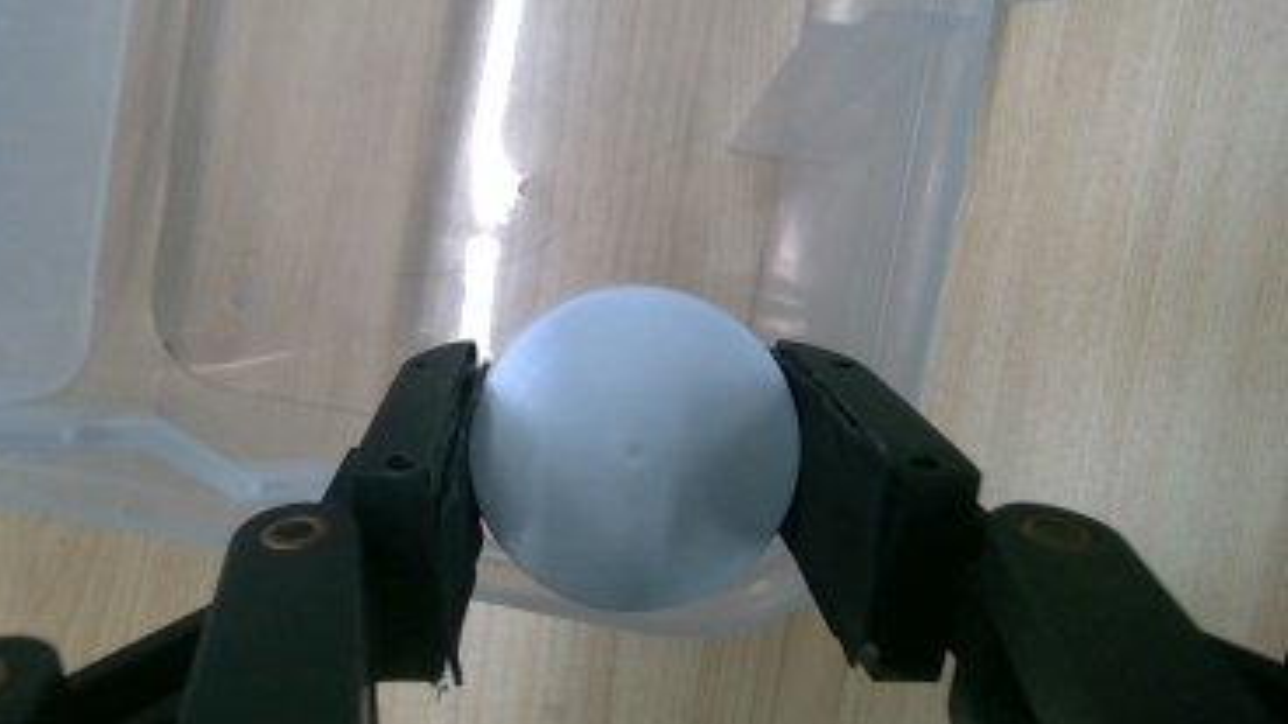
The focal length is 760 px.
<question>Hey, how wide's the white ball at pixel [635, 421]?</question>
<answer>My estimate is 3.7 centimeters.</answer>
